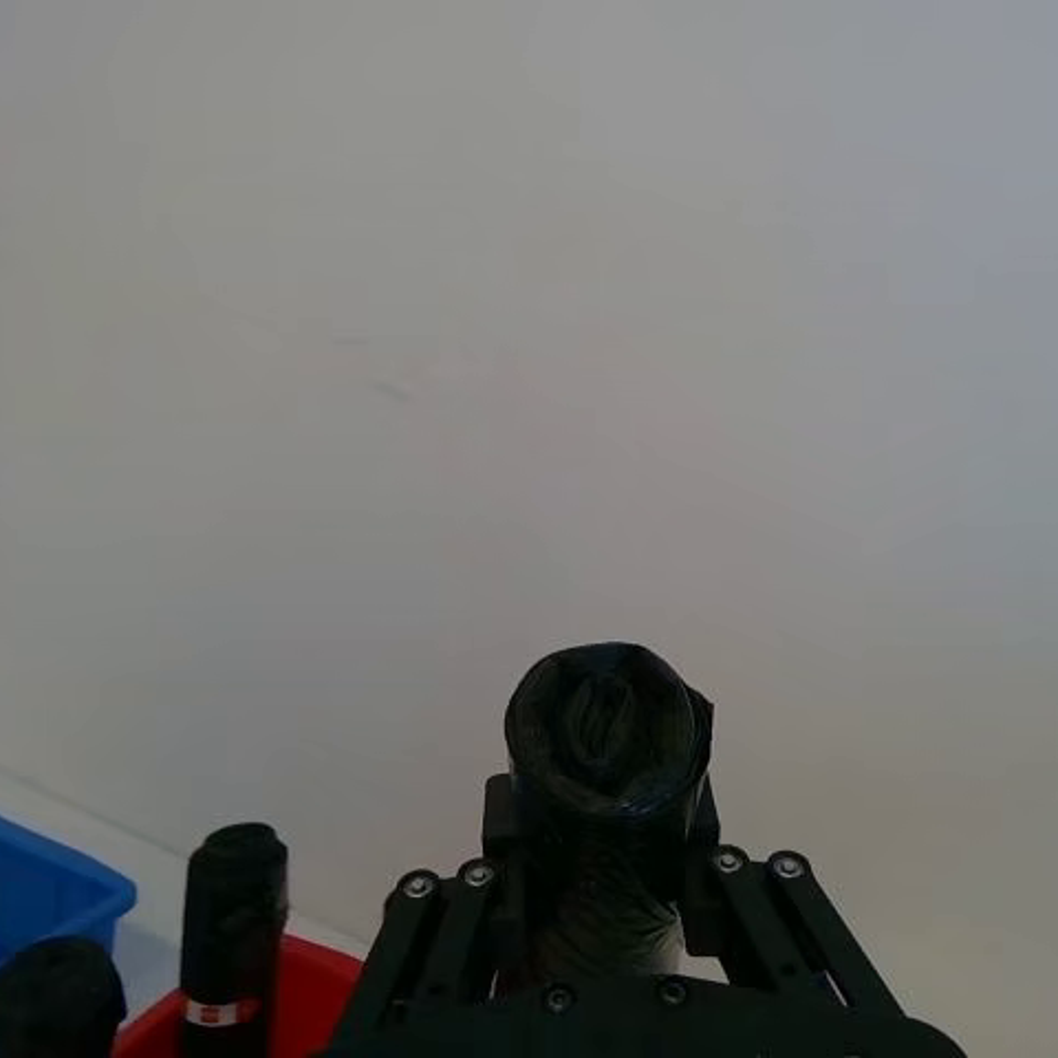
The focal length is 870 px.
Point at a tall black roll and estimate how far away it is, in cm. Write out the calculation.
Pixel: (607, 726)
Endpoints: (519, 815), (695, 810)
Size in pixels = √((695 - 519)² + (815 - 810)²) = 176 px
Physical size ≈ 2.8 cm
Distance = focal length · physical size / size in pixels = 870 · 2.8 / 176 = 13.8 cm
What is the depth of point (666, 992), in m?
0.106
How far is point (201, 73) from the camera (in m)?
0.512
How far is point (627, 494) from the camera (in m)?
0.446
